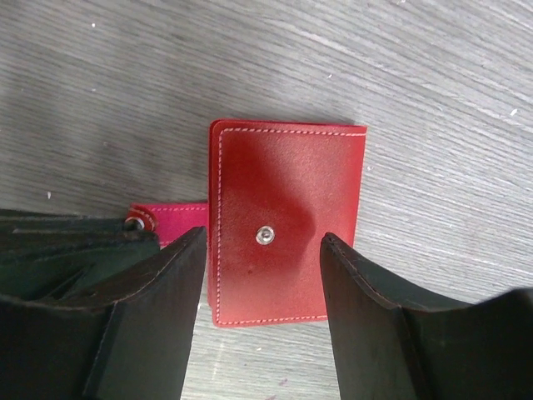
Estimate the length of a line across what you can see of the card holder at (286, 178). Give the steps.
True size: about 7.3 cm
Opposite edges: (209, 222), (353, 229)
Apparent size = sqrt((353 - 209)^2 + (229 - 222)^2) = 144 px
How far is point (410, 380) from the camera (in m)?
0.062
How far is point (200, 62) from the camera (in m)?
0.146
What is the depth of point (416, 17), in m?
0.157
